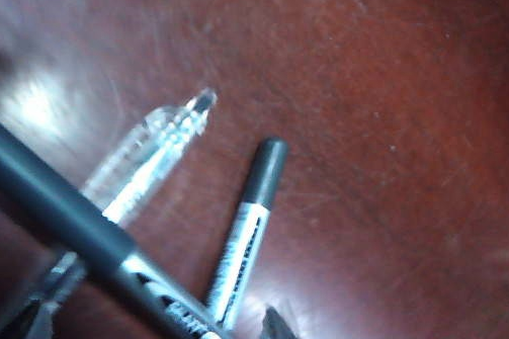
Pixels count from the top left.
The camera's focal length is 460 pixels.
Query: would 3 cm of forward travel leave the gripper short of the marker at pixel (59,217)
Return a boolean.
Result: False
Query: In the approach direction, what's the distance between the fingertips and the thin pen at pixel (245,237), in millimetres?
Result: 38 mm.
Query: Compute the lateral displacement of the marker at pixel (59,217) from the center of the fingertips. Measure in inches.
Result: Left: 0.8 in.
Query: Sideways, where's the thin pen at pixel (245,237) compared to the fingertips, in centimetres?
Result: Right: 2.3 cm.
